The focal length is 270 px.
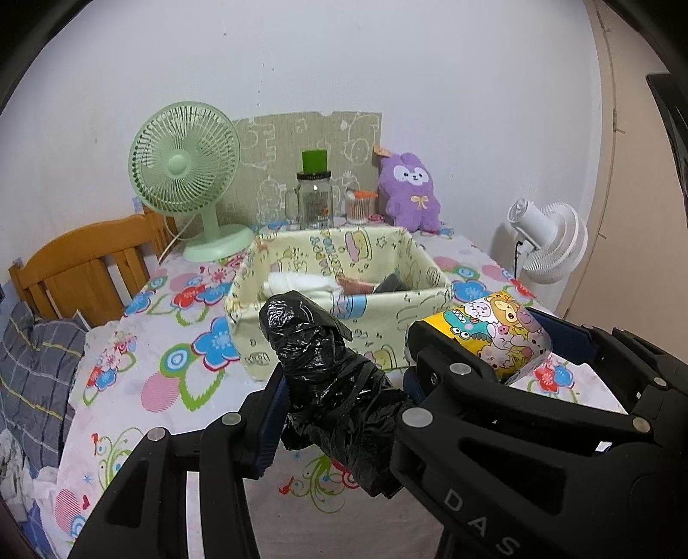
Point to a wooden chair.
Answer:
(86,267)

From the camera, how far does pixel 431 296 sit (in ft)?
0.70

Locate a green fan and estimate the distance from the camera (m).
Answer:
(189,172), 0.347 m

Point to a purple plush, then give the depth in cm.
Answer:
(411, 191), 55.8 cm

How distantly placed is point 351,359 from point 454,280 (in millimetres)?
354

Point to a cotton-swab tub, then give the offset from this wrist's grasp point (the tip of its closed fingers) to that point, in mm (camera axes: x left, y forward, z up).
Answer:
(360, 209), offset (-32, 472, 252)

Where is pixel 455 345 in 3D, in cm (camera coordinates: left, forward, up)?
(-4.0, 9.0, -1.6)

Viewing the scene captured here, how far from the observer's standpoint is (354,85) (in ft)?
1.61

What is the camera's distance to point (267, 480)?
171 mm

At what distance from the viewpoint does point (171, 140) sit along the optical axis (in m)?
0.30

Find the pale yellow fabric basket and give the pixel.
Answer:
(254, 331)

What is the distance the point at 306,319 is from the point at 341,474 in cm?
15.1

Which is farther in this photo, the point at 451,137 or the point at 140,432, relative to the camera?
the point at 451,137

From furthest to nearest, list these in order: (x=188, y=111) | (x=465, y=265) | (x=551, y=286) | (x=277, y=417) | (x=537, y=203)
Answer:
(x=551, y=286), (x=537, y=203), (x=465, y=265), (x=188, y=111), (x=277, y=417)

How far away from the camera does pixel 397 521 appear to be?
0.14 metres

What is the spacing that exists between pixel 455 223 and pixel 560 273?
0.38m

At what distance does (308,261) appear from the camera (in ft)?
1.11

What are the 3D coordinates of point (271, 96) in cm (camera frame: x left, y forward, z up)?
(17.8, 46.9, 48.3)

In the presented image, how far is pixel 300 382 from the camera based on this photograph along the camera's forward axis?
102mm

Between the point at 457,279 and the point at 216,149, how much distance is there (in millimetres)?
464

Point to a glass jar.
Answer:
[316, 202]

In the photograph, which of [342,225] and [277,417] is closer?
[277,417]

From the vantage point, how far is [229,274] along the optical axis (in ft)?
1.43
